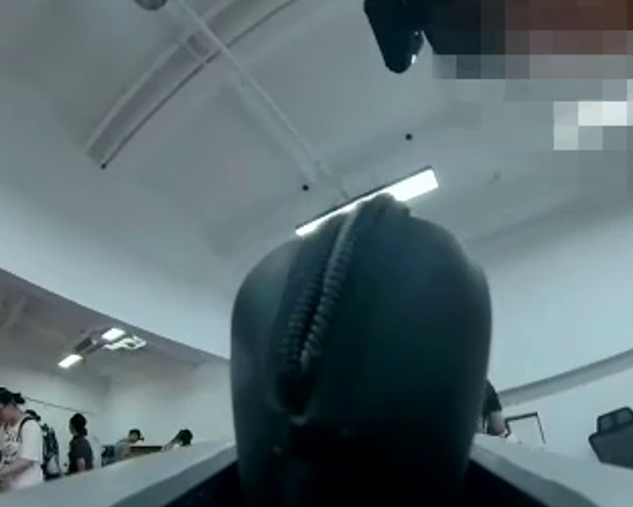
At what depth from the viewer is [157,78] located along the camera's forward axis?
2.026 m

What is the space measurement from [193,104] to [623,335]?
13.791 ft

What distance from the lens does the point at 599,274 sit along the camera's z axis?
2314 mm

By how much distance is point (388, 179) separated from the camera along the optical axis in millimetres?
2862

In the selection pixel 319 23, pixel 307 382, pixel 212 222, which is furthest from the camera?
pixel 212 222

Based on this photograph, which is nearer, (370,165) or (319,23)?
(319,23)

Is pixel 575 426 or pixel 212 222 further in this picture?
pixel 212 222

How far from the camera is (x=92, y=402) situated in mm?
5271

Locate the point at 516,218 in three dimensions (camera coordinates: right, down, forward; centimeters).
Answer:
(222.8, -44.5, 303.0)

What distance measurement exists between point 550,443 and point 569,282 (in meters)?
1.582

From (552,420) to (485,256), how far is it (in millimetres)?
1829

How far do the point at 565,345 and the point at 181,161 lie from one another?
3.967 m

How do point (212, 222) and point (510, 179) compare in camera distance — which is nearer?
point (510, 179)

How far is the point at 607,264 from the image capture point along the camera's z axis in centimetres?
230.1

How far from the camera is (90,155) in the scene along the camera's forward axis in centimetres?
239.0

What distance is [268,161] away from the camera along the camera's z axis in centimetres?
273.9

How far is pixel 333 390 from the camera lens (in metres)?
0.068

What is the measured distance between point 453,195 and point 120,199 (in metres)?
3.185

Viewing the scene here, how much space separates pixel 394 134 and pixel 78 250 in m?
2.696

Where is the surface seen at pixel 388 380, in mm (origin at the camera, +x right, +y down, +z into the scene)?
(17, 30, 66)

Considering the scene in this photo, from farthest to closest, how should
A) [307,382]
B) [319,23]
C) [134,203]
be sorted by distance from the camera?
[134,203] > [319,23] > [307,382]

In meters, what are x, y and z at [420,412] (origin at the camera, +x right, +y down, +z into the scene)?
(0.025, 0.038, 0.065)

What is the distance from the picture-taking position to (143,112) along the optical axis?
2.187 meters
